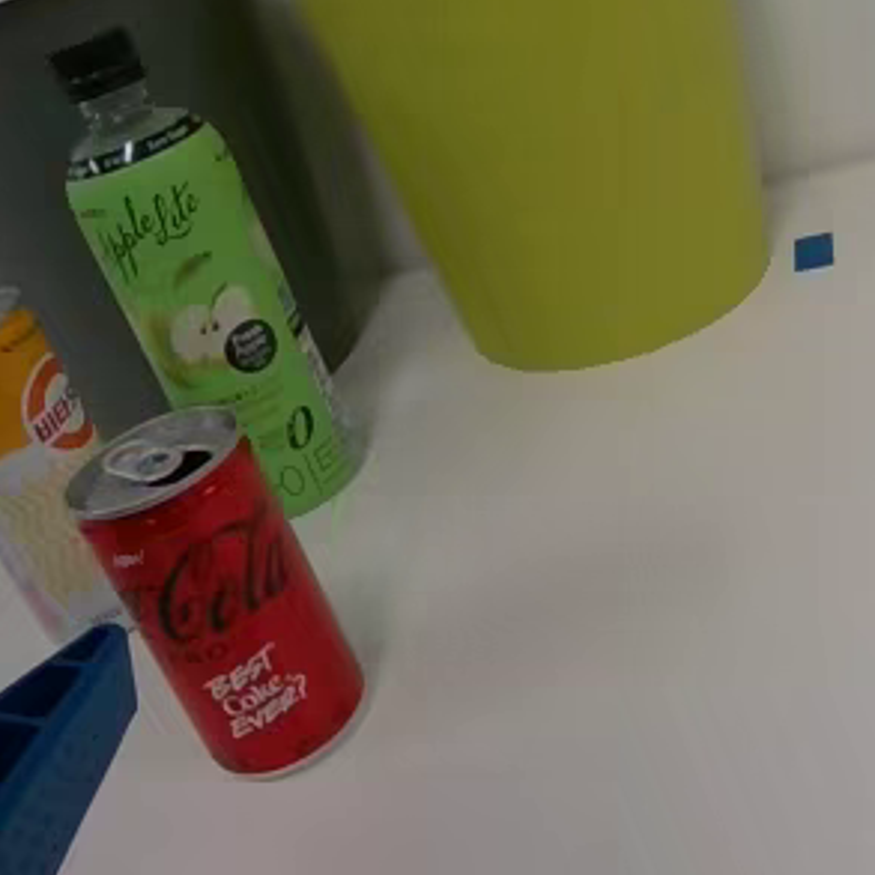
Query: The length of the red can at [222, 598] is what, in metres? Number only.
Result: 0.112
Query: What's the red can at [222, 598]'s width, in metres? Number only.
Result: 0.050
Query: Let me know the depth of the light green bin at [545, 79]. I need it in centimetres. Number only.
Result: 46.8
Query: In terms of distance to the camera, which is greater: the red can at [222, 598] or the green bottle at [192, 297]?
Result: green bottle
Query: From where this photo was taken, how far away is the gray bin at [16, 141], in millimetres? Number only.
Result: 487
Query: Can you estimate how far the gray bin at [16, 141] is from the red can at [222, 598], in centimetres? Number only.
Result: 25.9
